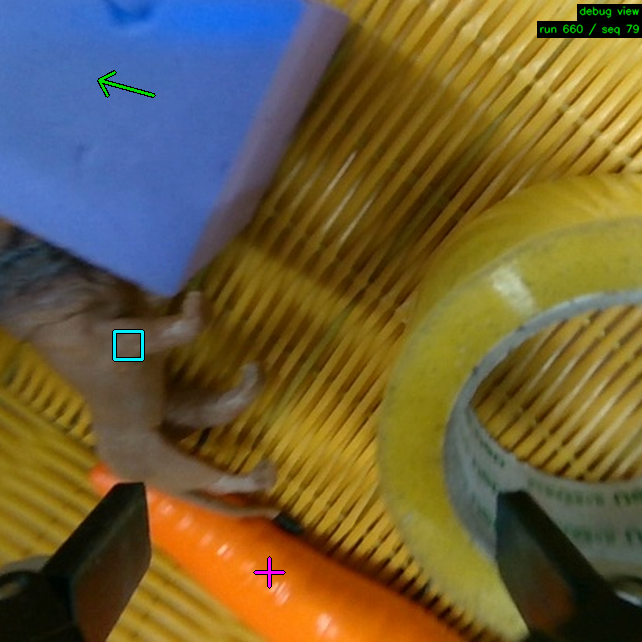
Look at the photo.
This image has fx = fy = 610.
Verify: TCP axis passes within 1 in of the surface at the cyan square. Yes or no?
no
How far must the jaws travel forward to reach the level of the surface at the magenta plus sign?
0.7 in
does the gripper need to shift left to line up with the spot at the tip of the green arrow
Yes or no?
yes
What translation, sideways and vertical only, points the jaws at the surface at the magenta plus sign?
left 0.7 in and down 1.4 in
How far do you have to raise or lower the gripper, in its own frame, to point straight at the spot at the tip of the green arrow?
up 3.9 in
